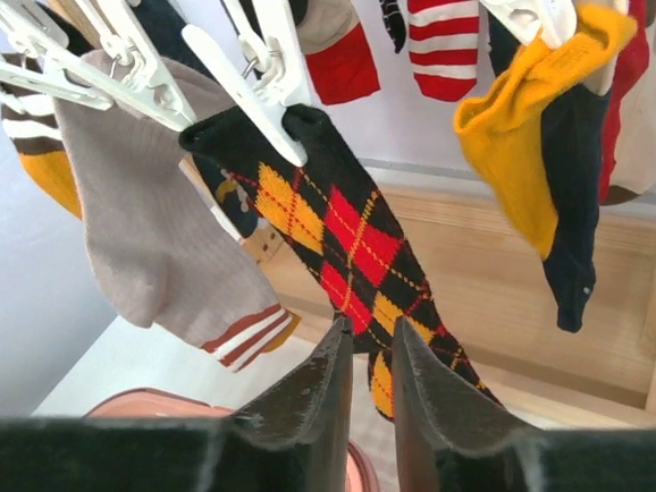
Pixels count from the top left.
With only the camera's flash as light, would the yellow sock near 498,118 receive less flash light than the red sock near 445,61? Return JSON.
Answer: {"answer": "no"}
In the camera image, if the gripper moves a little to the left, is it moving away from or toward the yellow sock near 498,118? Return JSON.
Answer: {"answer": "away from"}
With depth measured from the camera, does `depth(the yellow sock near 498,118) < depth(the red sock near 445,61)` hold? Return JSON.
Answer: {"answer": "yes"}
